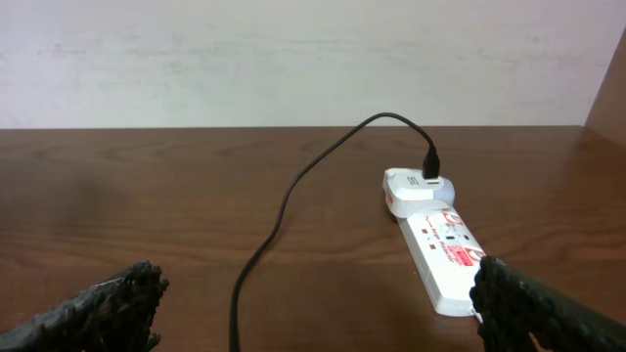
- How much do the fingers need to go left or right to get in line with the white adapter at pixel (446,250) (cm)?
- 12.9 centimetres right
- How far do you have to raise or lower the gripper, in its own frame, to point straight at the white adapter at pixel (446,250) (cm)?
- 12.0 centimetres down
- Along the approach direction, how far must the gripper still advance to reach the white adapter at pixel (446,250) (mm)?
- about 173 millimetres
